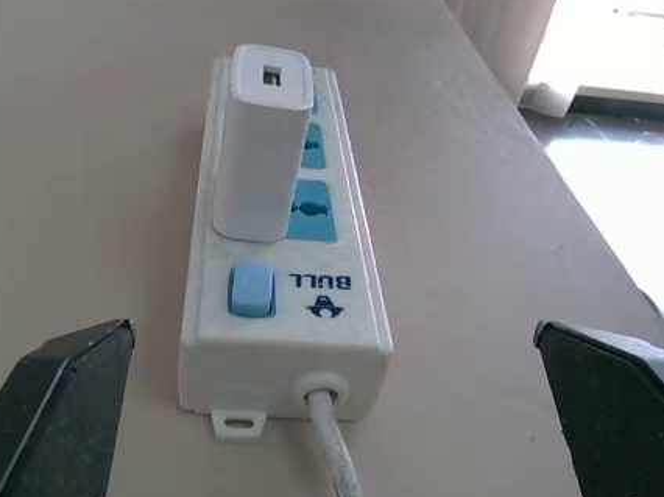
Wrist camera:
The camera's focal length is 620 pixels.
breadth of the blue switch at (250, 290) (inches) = 0.5
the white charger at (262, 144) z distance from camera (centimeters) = 15.9
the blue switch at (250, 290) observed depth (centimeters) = 16.2
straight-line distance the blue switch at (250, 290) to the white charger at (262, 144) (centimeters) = 3.8
